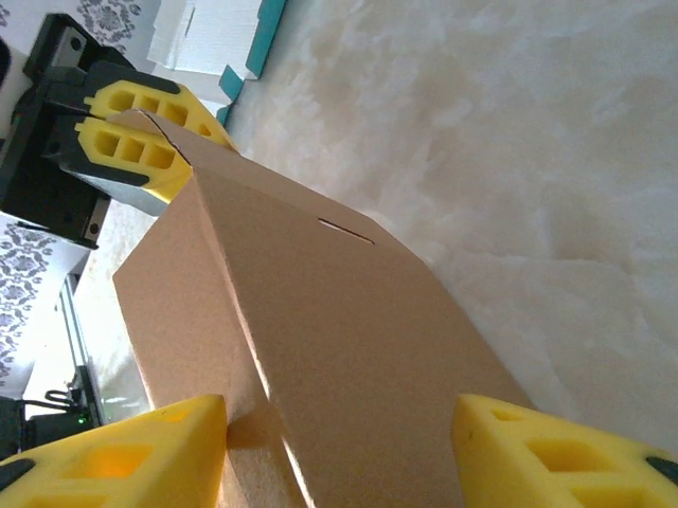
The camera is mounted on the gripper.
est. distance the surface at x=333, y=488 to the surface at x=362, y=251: 112 millimetres
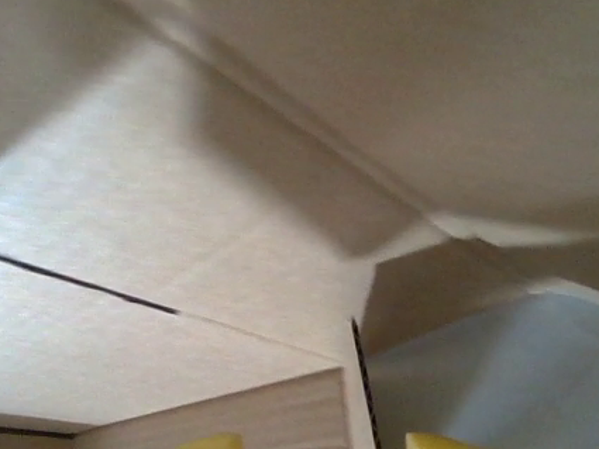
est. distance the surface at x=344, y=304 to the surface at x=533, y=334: 42 millimetres
